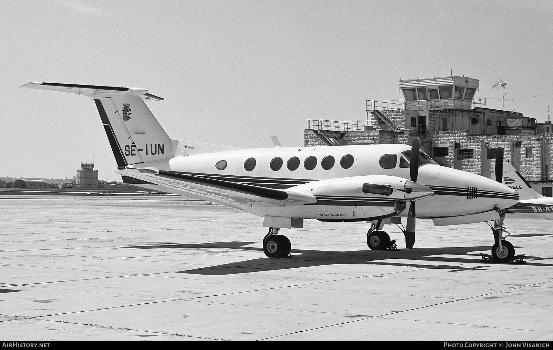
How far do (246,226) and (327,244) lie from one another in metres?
9.96

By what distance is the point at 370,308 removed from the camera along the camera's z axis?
9508mm

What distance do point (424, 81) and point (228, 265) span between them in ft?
181

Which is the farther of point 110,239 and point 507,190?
point 110,239

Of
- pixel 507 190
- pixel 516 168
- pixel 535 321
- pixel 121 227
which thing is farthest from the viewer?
pixel 516 168

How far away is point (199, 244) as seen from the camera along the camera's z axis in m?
21.3

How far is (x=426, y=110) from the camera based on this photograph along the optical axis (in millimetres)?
65812

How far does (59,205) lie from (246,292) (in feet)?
163

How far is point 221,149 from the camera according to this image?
827 inches

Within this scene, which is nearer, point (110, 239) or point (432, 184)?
point (432, 184)

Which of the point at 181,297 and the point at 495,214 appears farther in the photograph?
the point at 495,214

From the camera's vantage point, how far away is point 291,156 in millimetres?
18812

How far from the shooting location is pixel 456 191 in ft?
54.7

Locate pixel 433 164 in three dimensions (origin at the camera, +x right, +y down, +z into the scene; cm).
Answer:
(442, -29, 1736)

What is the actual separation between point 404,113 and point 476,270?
51512 millimetres

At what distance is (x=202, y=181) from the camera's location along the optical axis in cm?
1575

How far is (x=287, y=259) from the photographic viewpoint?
54.9 feet

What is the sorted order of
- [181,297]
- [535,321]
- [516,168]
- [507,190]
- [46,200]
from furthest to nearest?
[46,200]
[516,168]
[507,190]
[181,297]
[535,321]

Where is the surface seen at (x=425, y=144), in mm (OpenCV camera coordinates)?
(15979, -3240, 65938)

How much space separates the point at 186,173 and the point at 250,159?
2482mm

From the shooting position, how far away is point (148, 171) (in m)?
15.1

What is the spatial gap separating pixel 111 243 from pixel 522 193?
59.6ft

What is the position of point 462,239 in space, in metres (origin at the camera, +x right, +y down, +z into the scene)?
(7.39, 2.54, 24.41)
